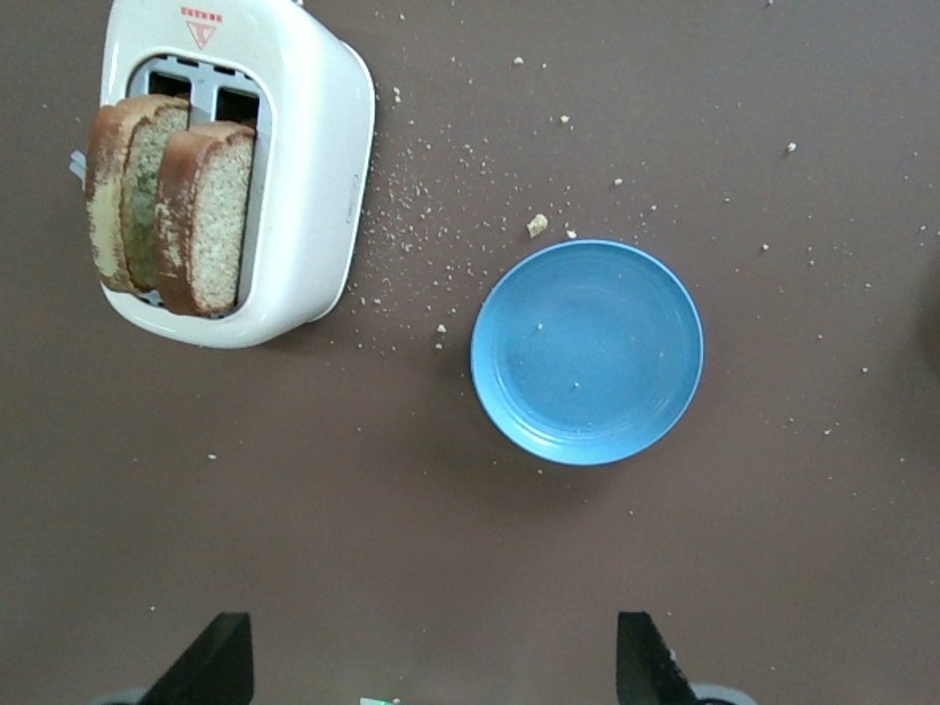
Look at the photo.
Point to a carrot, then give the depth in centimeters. The camera can't see the carrot from here.
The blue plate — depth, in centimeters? roughly 55 cm
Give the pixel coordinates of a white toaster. 316,159
